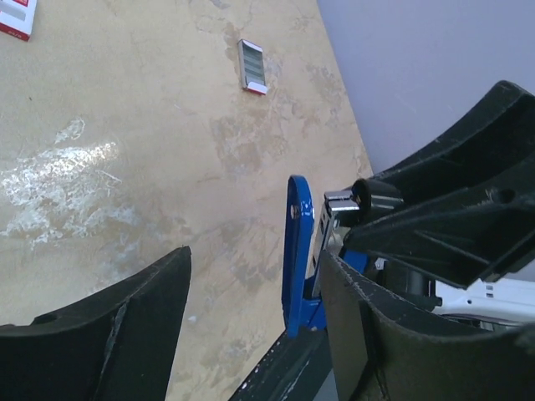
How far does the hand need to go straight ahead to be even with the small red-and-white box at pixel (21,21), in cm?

20.3

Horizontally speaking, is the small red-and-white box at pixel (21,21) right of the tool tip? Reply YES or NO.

NO.

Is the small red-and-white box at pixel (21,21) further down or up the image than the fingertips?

Up.

